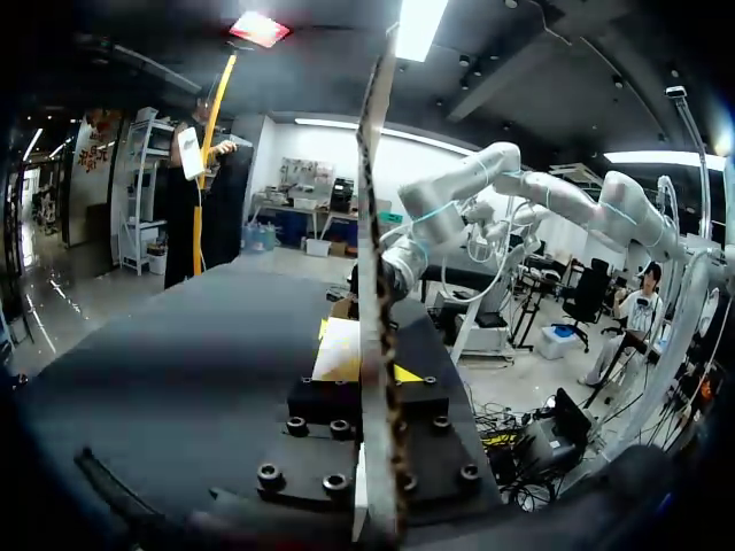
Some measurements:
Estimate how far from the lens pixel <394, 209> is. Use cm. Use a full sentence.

Looking through the camera, pixel <394, 209> is about 468.8 cm away.

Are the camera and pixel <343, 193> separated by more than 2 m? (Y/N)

Y

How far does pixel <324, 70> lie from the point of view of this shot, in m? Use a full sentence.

Relative to the camera, pixel <324, 70> sits at a depth of 2.948 m.

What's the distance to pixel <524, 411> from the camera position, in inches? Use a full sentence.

The estimated depth of pixel <524, 411> from the camera is 45.6 in.

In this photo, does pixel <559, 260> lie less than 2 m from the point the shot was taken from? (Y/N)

N

